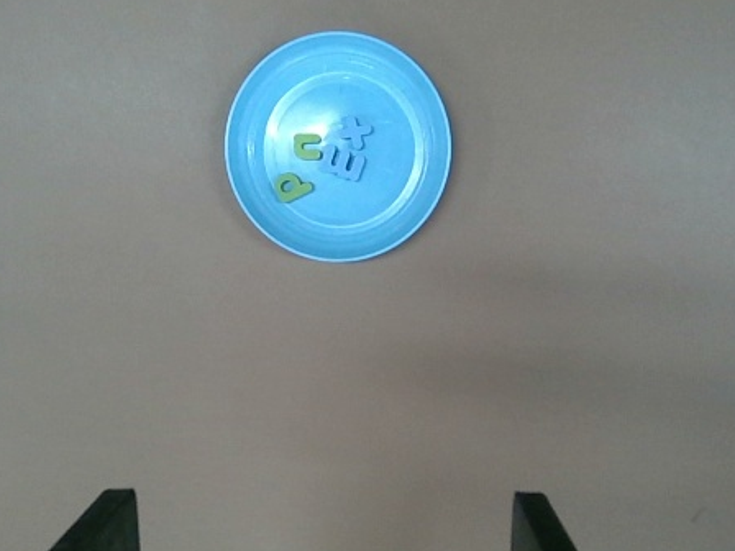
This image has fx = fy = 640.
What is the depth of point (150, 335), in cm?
61.3
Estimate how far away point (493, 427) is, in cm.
63.0
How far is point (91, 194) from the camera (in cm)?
59.0
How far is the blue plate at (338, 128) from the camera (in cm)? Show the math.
Physical size ≈ 19.9 cm
Edges: (337, 31), (337, 261)
Size in the image = 261 - 31 = 230 px
Distance from the camera = focal length * physical size / size in the image = 640 * 19.9 / 230 = 55.4 cm
